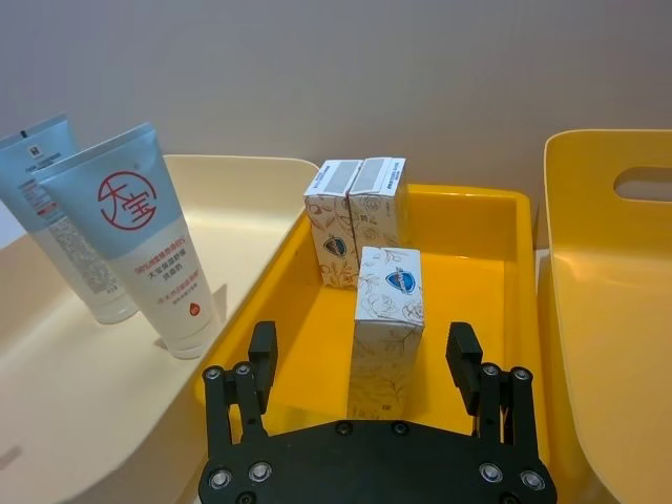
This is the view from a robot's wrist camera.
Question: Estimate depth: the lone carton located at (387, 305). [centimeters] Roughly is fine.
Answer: Approx. 21 cm.

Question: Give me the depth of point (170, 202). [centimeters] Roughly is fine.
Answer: Approx. 29 cm.

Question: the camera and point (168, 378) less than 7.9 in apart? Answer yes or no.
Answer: No.

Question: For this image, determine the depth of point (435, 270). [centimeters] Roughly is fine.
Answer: Approx. 38 cm.

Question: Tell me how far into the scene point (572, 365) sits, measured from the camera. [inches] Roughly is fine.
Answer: Approx. 12 in.

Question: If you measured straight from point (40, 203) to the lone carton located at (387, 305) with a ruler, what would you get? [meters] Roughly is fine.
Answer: Approx. 0.27 m.

